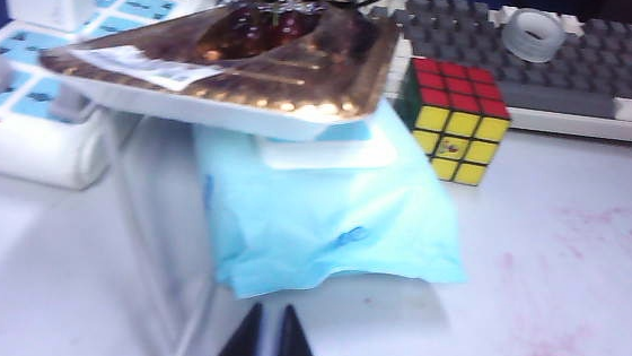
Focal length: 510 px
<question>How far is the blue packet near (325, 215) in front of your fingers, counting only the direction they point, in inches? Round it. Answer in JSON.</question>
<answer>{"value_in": 4}</answer>
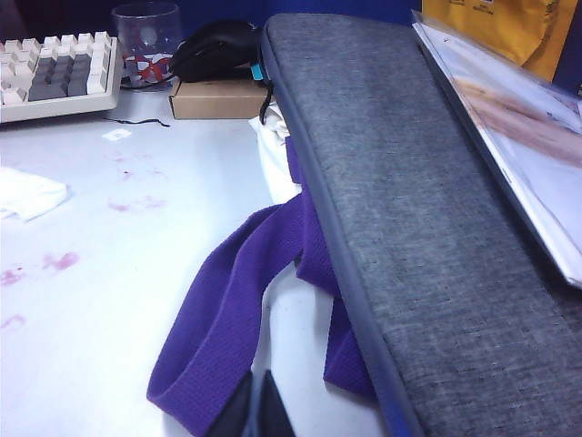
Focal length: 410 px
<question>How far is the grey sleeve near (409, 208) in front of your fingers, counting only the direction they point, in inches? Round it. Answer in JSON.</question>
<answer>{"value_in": 5}</answer>
